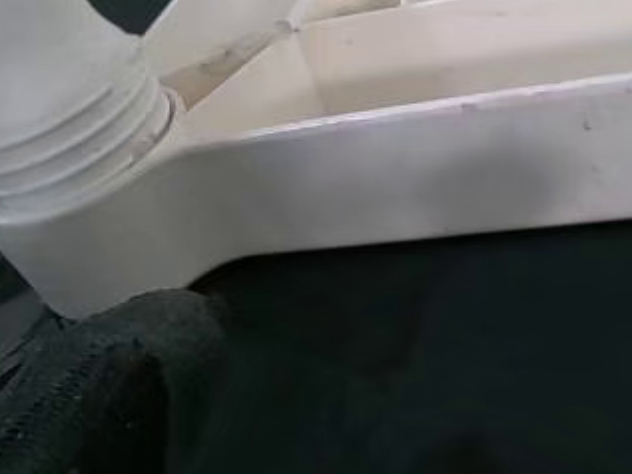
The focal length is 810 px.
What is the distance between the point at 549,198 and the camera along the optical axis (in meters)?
0.17

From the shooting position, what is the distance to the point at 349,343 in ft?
0.57

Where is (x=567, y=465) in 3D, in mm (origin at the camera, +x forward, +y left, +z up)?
(133, -42, -38)

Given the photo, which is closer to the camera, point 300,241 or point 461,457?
point 461,457

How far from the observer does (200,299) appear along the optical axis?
9.8 centimetres

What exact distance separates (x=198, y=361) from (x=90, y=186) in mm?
105

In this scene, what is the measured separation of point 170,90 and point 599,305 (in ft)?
0.37

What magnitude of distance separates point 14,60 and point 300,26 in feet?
0.25

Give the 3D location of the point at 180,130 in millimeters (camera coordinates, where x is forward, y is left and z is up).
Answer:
(194, 31, 25)

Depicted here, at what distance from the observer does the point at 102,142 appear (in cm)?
18.4

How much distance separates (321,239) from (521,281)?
0.163 ft

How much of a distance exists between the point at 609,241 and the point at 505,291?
2.5 centimetres

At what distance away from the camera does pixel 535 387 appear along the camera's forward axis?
14.8 centimetres

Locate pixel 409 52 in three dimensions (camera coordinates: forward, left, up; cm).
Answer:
(21.0, -2.5, 4.8)

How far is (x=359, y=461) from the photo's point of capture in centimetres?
14.9

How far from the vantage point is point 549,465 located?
135 millimetres

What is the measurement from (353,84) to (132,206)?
0.07 m

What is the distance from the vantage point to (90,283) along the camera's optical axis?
19.7cm

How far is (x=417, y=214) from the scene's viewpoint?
0.18 meters
